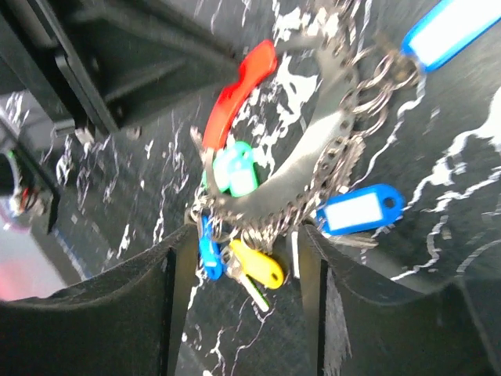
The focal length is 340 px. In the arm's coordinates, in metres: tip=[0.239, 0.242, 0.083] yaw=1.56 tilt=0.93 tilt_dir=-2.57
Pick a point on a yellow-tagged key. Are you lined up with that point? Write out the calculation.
Yellow-tagged key: pixel (261, 268)
Spot straight below the gripper: (315, 208)
Error right in the image ~ -0.039 m
Error up in the image ~ -0.044 m
Image right, in the arm's axes = (cos(yaw), sin(yaw)) = (cos(1.56), sin(1.56)) = (0.011, 1.000)
Image up, in the arm's axes = (-sin(yaw), cos(yaw)) = (-1.000, 0.011)
Move = error right * image right + error up * image up = -0.039 * (0.011, 1.000) + (-0.044) * (-1.000, 0.011) = (0.044, -0.039) m
Target = tip + move = (0.239, 0.242) + (0.044, -0.039) = (0.283, 0.203) m
Length of the move = sqrt(0.044**2 + (-0.039)**2) = 0.059 m
Lined up (within 0.02 m)? 0.059 >= 0.02, so no
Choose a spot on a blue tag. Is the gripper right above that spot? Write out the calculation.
Blue tag: pixel (365, 209)
Spot straight below the gripper: (315, 208)
Error right in the image ~ 0.031 m
Error up in the image ~ 0.003 m
Image right, in the arm's axes = (cos(yaw), sin(yaw)) = (cos(1.56), sin(1.56)) = (0.011, 1.000)
Image up, in the arm's axes = (-sin(yaw), cos(yaw)) = (-1.000, 0.011)
Move = error right * image right + error up * image up = 0.031 * (0.011, 1.000) + 0.003 * (-1.000, 0.011) = (-0.003, 0.031) m
Target = tip + move = (0.239, 0.242) + (-0.003, 0.031) = (0.236, 0.273) m
Length of the move = sqrt((-0.003)**2 + 0.031**2) = 0.031 m
Lined up (within 0.02 m)? 0.031 >= 0.02, so no
